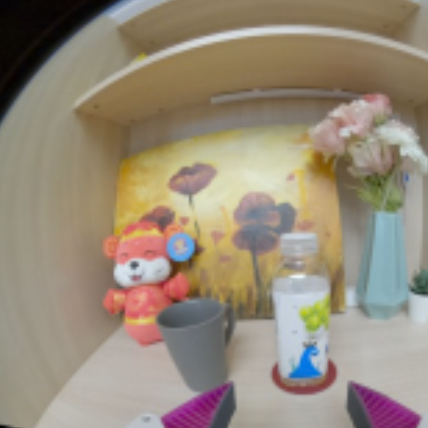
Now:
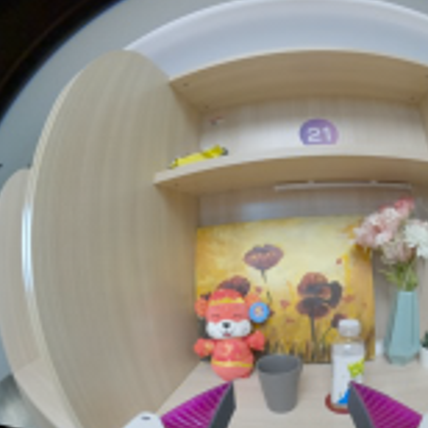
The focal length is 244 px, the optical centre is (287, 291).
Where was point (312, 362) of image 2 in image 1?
[256, 317]
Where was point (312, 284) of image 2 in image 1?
[254, 208]
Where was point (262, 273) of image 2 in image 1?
[190, 199]
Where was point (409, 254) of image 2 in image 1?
[389, 161]
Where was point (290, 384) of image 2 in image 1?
[206, 346]
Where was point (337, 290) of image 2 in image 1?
[289, 214]
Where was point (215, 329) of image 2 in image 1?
[122, 272]
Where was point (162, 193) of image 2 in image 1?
[81, 119]
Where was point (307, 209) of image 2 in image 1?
[251, 122]
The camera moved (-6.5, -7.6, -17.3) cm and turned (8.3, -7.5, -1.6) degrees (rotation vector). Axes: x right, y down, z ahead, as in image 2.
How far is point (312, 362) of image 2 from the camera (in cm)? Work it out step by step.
Match in image 1: (256, 317)
Lens distortion: small
Corrected for the turn = (256, 317) rotated by (-8.3, 7.5, 1.6) degrees = (287, 353)
Shift in x = 287 − 312 = -25 px
Pixels from centre = 287 − 287 = 0 px
Depth = (focal length × move right − pixels from centre × move ahead) / shift = (244 × (-6.5) − 0 × (-17.3)) / (-25) = (-1586 − 0) / (-25) = -1586 / (-25) = 63.4 cm
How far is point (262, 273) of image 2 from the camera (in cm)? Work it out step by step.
Match in image 1: (190, 199)
Lens distortion: too large to triangulate
Depth by eye ≈ 65.7 cm
